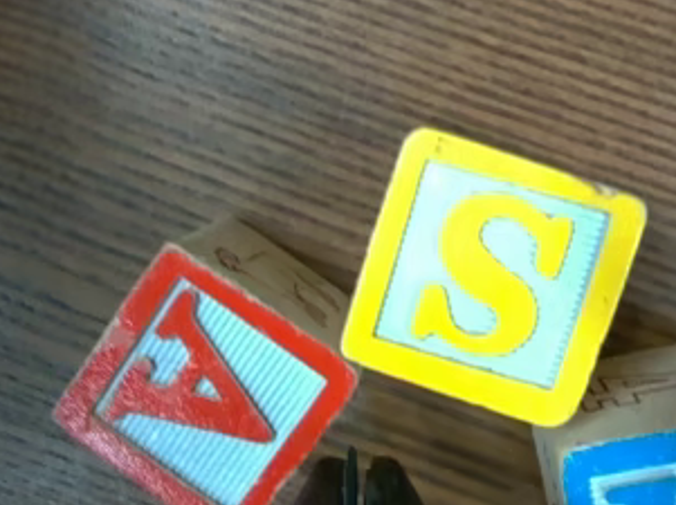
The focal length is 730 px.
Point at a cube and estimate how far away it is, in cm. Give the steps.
Position in the image: (504, 239)
Endpoints: (373, 238), (608, 319)
Span in pixels = √((608 - 373)² + (319 - 238)²) = 249 px
True span ≈ 2.9 cm
Depth = focal length × true span / span in pixels = 730 × 2.9 / 249 = 8.5 cm
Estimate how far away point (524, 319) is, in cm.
8.6
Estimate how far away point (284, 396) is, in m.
0.09
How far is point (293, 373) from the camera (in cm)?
9.0
